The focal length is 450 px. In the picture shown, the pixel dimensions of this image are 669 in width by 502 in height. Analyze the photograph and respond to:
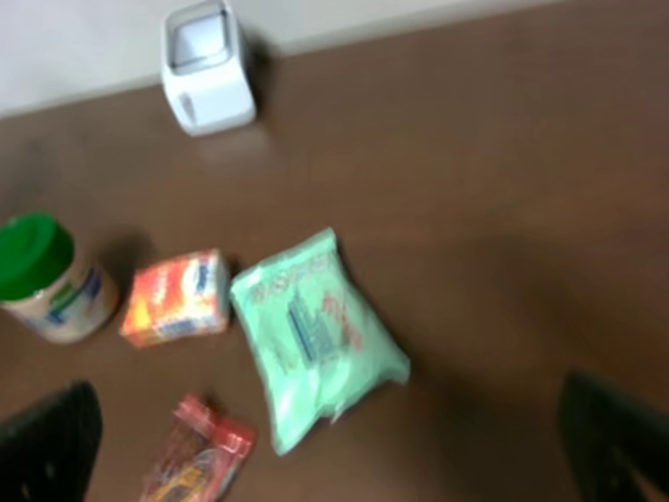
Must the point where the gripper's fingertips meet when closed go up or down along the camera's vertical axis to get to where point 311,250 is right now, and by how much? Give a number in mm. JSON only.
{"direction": "up", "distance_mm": 35}

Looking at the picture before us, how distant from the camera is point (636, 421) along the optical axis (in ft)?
0.24

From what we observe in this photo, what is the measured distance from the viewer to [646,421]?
0.07 m

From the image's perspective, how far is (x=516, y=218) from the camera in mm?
325

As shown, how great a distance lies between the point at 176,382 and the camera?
0.30m

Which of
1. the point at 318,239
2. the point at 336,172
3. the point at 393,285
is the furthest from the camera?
the point at 336,172

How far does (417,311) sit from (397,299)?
0.054ft

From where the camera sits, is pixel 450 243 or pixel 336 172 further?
pixel 336 172

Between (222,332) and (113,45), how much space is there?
0.47 meters

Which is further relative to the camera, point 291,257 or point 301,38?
point 301,38

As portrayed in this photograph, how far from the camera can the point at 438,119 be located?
0.42m

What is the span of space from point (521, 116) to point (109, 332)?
384 millimetres

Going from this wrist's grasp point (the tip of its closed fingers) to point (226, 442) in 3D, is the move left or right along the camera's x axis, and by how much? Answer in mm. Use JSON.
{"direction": "left", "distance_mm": 62}

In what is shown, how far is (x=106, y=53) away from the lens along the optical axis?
0.60 meters

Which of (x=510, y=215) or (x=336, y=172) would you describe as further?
(x=336, y=172)

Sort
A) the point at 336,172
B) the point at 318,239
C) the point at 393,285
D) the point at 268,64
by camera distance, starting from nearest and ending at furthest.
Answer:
the point at 393,285
the point at 318,239
the point at 336,172
the point at 268,64

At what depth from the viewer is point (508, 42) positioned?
46.7cm

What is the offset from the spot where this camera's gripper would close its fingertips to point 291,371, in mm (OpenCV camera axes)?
(-21, 34, 163)

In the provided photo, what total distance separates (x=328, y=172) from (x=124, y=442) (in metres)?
0.26

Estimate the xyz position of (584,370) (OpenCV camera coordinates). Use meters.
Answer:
(0.137, 0.065, 0.251)

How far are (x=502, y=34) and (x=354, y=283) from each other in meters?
0.34

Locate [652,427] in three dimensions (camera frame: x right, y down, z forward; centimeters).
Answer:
(5.0, 2.8, 7.1)

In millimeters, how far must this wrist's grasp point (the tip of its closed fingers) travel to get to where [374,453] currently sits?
173

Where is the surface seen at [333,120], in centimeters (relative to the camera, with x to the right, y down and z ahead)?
(-0.1, -13.1, 45.3)

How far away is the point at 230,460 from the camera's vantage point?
0.26 meters

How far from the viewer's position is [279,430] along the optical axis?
0.828ft

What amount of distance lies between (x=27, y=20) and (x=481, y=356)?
2.213 ft
